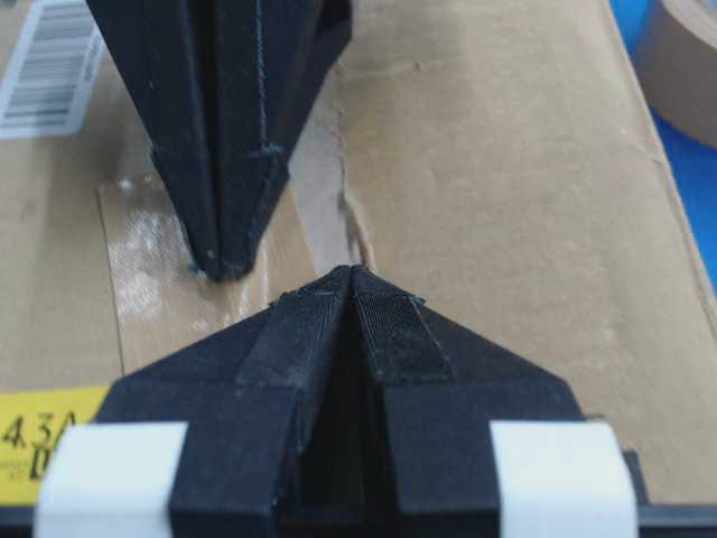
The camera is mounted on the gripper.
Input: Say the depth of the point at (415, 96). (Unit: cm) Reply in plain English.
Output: That's 17.7 centimeters.
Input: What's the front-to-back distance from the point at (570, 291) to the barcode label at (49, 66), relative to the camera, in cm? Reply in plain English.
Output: It's 4.3 centimeters farther away.
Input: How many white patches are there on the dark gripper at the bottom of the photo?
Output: There are two white patches.
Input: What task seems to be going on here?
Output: Two grippers seem to be working on a taped cardboard box, perhaps sealing it or opening it.
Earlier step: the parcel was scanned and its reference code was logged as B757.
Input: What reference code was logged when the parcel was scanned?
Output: B757
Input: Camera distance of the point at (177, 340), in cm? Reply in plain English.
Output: I'd estimate 14.9 centimeters.
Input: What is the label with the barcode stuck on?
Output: On brown cardboard
